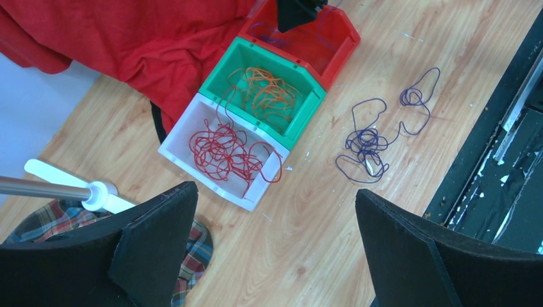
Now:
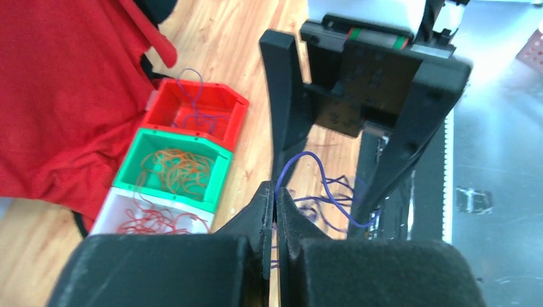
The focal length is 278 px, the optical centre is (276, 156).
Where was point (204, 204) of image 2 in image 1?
[284, 139]
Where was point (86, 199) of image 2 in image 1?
[168, 96]
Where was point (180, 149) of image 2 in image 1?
[271, 72]
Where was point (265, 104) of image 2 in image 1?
[376, 47]
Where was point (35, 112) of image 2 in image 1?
out of view
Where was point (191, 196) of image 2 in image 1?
[271, 125]
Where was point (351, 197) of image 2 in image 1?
[441, 182]
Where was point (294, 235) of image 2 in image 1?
on the gripper
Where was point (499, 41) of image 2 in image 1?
out of view
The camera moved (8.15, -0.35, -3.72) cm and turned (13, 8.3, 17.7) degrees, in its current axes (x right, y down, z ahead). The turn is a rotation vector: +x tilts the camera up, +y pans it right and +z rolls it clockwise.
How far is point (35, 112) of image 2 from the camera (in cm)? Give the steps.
In image 1: out of view, so can't triangulate
Depth ≈ 48.2 cm
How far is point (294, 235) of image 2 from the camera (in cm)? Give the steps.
In image 1: it moves with the camera, so can't triangulate
Depth ≈ 8.1 cm
